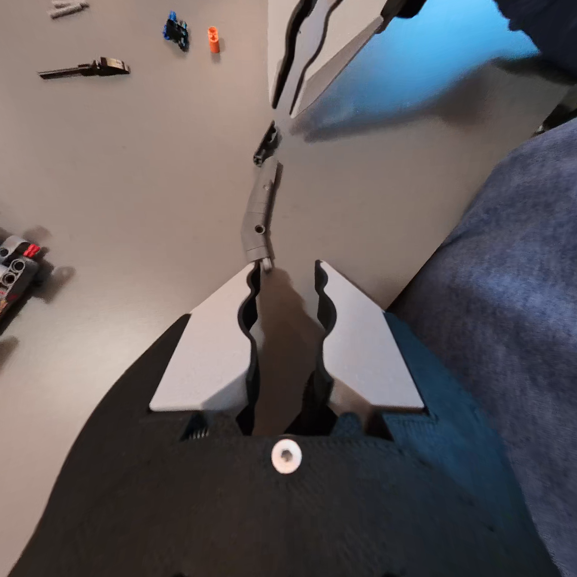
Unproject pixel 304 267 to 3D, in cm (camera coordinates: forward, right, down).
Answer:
(16.7, 1.1, -1.5)

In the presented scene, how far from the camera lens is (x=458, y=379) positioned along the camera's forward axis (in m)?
0.12

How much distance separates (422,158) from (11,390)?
314 mm

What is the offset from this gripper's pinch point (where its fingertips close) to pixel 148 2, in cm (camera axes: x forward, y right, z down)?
(4.8, -11.6, -22.0)

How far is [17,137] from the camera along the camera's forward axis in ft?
0.54

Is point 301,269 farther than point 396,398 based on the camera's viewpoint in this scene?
Yes

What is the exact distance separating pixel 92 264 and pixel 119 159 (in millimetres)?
76

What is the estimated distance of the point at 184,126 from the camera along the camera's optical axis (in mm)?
179

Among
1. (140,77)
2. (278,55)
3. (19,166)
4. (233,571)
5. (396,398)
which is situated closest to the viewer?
(233,571)

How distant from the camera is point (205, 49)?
0.642 feet

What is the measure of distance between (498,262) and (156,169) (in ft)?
0.71

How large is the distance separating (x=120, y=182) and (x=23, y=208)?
0.06 metres

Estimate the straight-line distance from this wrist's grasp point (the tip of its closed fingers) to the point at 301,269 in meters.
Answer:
0.02

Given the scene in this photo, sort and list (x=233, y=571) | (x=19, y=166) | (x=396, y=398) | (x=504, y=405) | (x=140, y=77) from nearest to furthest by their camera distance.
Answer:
(x=233, y=571) < (x=396, y=398) < (x=504, y=405) < (x=19, y=166) < (x=140, y=77)

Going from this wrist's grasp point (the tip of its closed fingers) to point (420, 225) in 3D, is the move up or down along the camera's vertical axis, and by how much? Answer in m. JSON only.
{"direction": "up", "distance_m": 0.032}

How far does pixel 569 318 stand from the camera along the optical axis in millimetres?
91

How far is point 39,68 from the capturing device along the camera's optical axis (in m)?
0.18

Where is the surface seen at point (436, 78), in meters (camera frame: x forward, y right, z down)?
(0.215, 0.132, -0.187)

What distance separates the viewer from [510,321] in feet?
0.35

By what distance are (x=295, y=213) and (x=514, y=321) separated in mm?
134

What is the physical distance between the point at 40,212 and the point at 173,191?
0.270 ft

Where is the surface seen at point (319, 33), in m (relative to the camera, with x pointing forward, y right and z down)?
(0.212, 0.027, -0.223)

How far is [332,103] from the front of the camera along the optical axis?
0.20 metres

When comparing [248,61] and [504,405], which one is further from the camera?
[248,61]

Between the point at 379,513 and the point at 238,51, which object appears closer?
the point at 379,513

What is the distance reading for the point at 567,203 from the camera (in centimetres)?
11.0

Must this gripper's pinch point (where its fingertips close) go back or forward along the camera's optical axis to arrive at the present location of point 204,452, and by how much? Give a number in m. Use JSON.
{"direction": "back", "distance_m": 0.102}
